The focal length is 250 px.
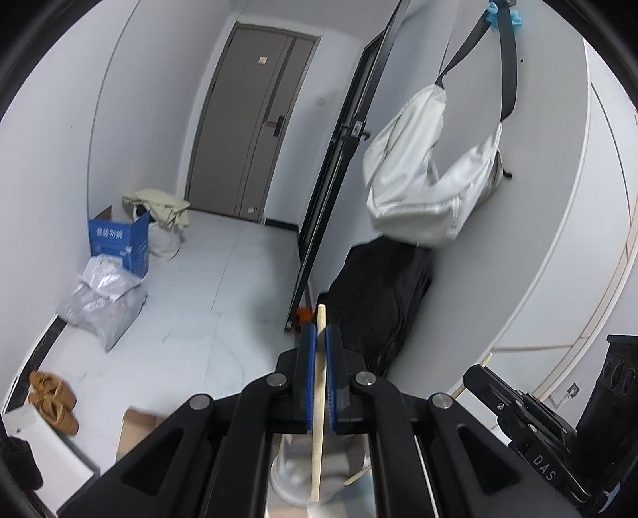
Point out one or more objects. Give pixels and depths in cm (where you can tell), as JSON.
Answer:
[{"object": "grey cup", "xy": [303, 474], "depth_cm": 22.5}, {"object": "thin wooden chopstick", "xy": [319, 403]}]

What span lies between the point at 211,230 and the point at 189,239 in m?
0.28

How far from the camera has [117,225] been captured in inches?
32.74

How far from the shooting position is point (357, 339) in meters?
0.48

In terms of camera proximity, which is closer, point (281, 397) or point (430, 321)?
point (281, 397)

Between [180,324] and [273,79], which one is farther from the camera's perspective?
[273,79]

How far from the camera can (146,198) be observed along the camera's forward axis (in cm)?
113.1

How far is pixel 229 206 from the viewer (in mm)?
2236

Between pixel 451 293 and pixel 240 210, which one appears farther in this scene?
pixel 240 210

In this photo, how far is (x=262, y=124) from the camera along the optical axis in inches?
74.43

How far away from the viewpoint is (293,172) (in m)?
2.17

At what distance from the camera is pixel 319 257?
1353mm

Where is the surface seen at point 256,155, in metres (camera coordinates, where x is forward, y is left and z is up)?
(2.034, 0.569, 1.069)

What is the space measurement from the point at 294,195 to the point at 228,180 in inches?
25.79

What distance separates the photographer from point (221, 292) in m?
1.28

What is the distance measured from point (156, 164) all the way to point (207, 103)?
80.7 centimetres

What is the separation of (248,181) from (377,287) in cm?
204.8

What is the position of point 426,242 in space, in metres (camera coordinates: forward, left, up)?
(0.354, -0.168, 0.045)
